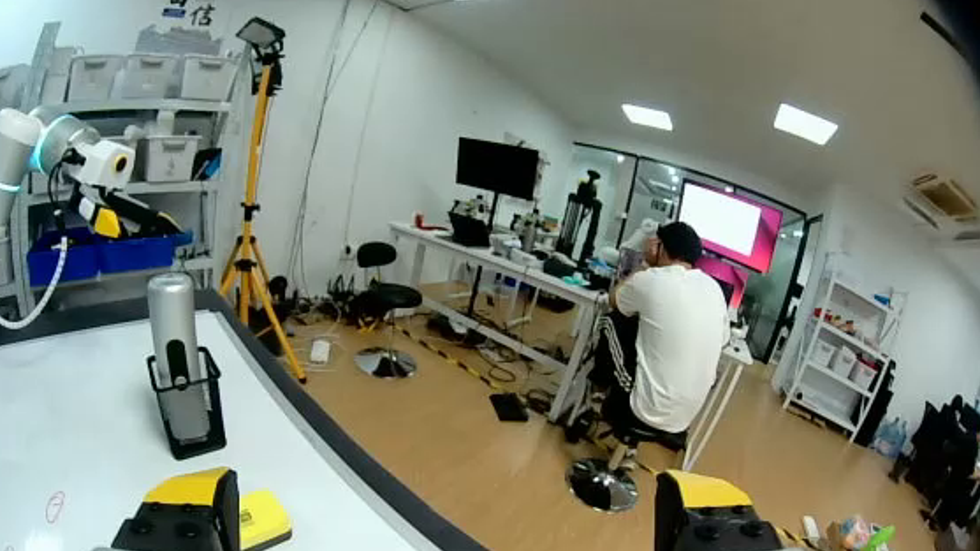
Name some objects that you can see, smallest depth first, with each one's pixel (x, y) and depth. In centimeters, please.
- black bottle holder: [215, 439], 34.5 cm
- white storage bin: [208, 78], 127.7 cm
- white storage bin: [168, 159], 130.1 cm
- black stool: [604, 484], 142.4 cm
- pink display screen: [739, 229], 145.4 cm
- yellow tripod: [245, 264], 170.8 cm
- black stool: [387, 361], 217.6 cm
- black monitor: [490, 166], 243.8 cm

